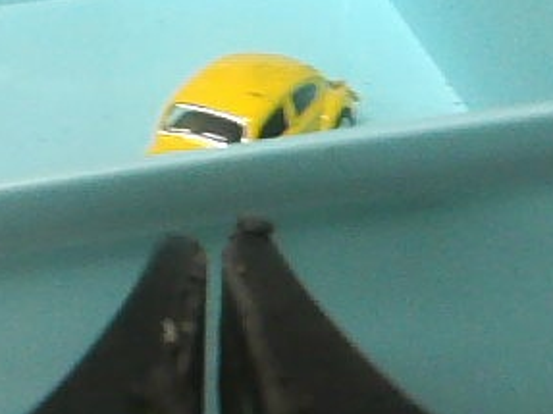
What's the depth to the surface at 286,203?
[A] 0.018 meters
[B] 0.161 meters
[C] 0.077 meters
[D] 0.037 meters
[B] 0.161 meters
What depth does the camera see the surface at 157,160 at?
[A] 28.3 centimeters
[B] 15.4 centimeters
[B] 15.4 centimeters
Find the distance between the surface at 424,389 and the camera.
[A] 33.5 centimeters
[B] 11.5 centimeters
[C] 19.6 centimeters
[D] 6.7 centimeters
[C] 19.6 centimeters
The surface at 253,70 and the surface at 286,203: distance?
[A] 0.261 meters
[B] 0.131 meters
[B] 0.131 meters
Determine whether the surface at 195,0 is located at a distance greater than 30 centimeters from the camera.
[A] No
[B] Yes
[B] Yes
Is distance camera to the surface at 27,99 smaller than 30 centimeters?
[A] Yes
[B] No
[B] No
